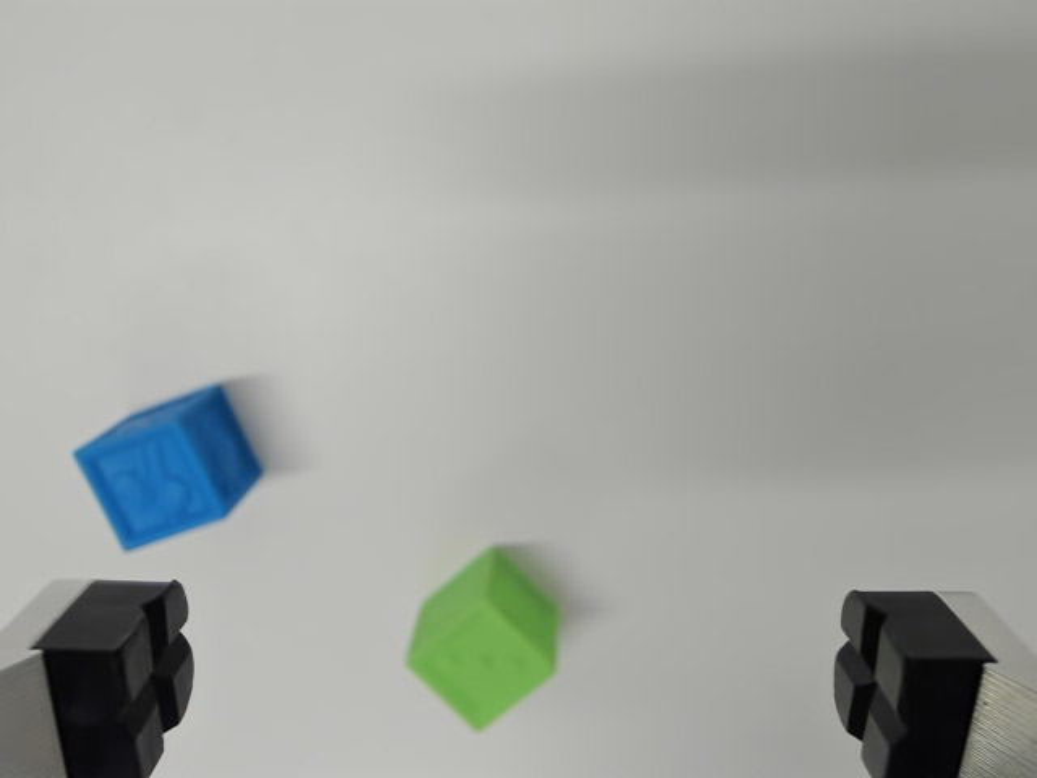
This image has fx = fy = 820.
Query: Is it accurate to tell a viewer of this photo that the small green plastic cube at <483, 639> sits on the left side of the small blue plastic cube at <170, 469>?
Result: no
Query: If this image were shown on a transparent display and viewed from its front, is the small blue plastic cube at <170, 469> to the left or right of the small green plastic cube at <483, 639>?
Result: left
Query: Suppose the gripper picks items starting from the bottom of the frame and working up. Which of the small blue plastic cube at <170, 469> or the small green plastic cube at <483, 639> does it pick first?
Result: the small green plastic cube
